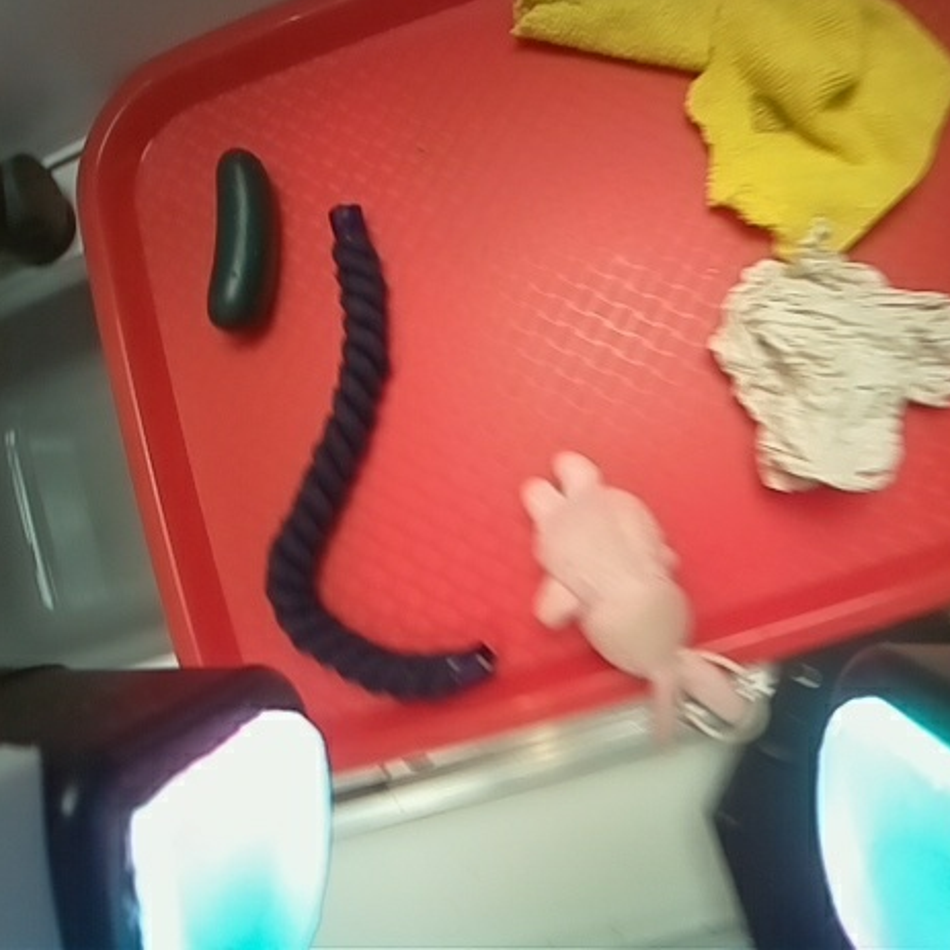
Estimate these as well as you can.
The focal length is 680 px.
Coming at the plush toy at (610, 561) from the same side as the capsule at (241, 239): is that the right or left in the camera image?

left

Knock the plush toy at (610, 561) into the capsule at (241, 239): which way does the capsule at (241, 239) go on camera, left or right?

left

